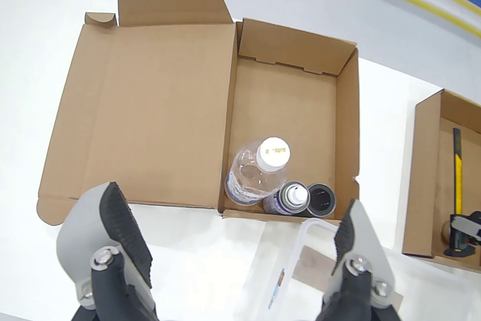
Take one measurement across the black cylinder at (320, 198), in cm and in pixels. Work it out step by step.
True size ~ 5.0 cm
Opposite edges: (317, 217), (324, 184)
Size in the image = sqrt((324 - 317)**2 + (217 - 184)**2) = 34 px
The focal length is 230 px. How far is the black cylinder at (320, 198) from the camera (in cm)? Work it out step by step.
Distance from the camera = focal length * true size / size in the image = 230 * 5.0 / 34 = 33.8 cm
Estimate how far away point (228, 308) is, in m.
0.364
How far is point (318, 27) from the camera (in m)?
1.460
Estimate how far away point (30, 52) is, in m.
0.371
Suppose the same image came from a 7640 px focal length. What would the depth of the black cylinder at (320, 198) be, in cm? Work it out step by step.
Distance from the camera = focal length * true size / size in the image = 7640 * 5.0 / 34 = 1123.5 cm
